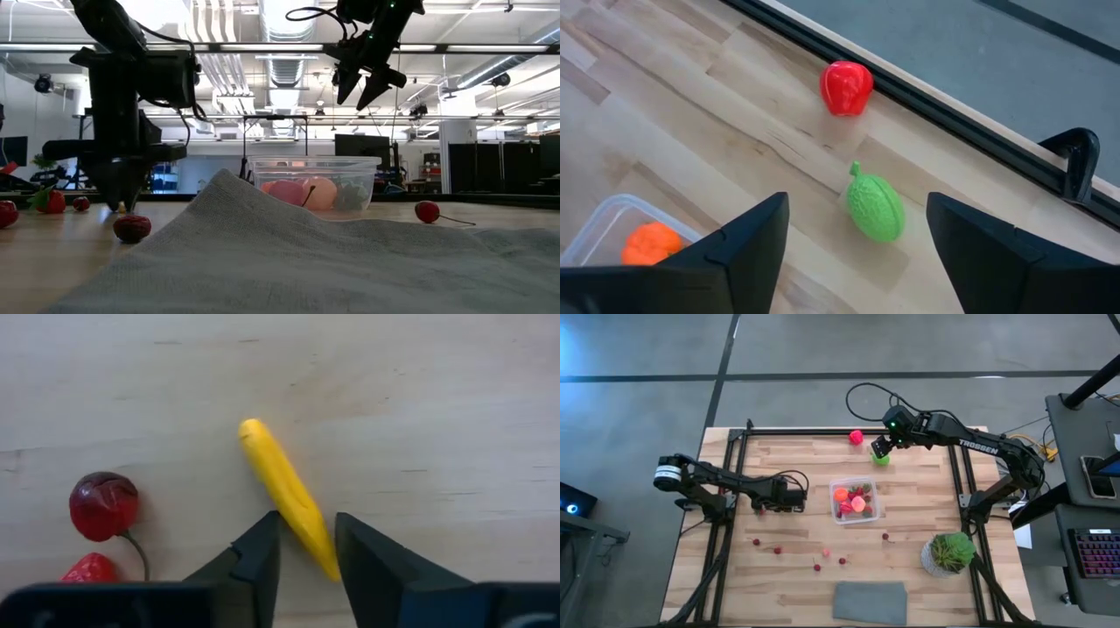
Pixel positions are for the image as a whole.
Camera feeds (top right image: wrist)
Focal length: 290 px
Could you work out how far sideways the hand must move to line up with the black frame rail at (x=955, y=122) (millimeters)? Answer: right by 116
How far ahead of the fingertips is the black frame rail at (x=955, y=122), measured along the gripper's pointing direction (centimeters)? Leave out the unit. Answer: 21.0
